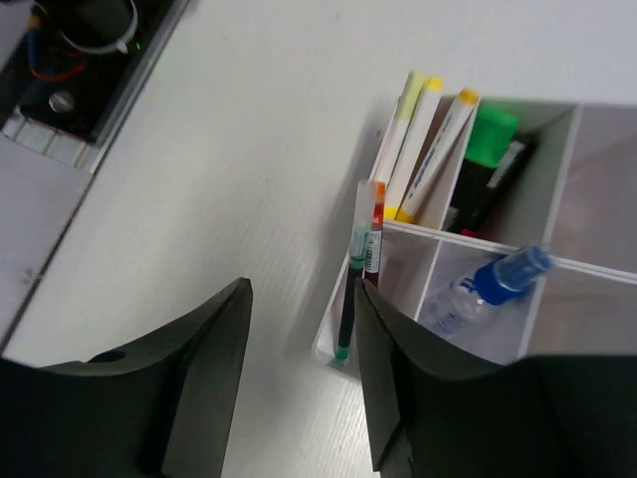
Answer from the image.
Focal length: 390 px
<question>How far away from the viewer does pixel (117, 338) sit (mm)?</question>
<answer>300 mm</answer>
<question>Point to a green-capped highlighter, then give the depth in mm.</question>
<answer>(490, 149), 245 mm</answer>
<question>Give the pixel coordinates of a red-tipped pen.</question>
<answer>(374, 234)</answer>
<question>Work out how far pixel (324, 150) is from the camera's viewpoint. Use mm.</question>
<answer>332 mm</answer>
<question>Please estimate how far the white divided tray at pixel (499, 249) lies from pixel (425, 335). Use mm.</question>
<answer>139 mm</answer>
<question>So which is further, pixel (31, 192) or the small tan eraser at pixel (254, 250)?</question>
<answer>small tan eraser not visible</answer>
